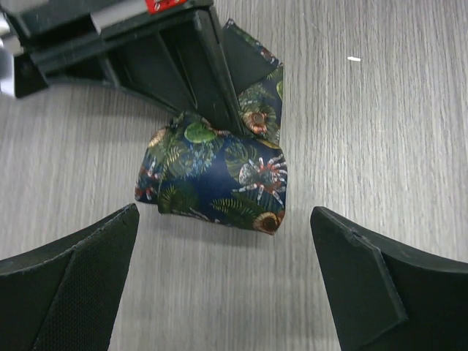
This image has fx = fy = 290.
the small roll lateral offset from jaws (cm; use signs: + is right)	-1.1
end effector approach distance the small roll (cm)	1.3
